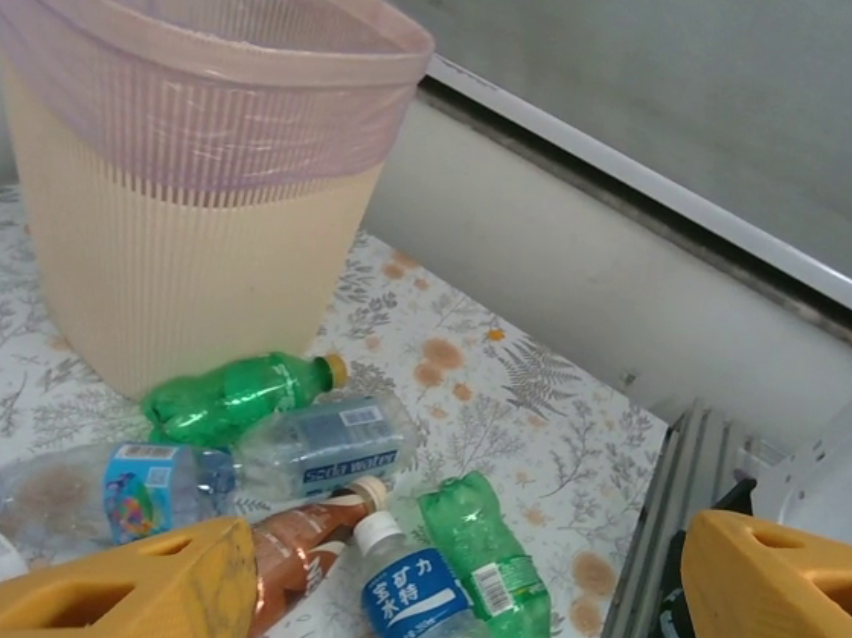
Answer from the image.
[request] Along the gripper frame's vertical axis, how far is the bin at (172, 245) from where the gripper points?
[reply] 0.043 metres down
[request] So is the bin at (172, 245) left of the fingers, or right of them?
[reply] left
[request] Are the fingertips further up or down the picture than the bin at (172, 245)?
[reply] down
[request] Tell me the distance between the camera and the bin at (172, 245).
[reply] 0.364 metres
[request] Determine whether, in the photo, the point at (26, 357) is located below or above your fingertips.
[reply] above
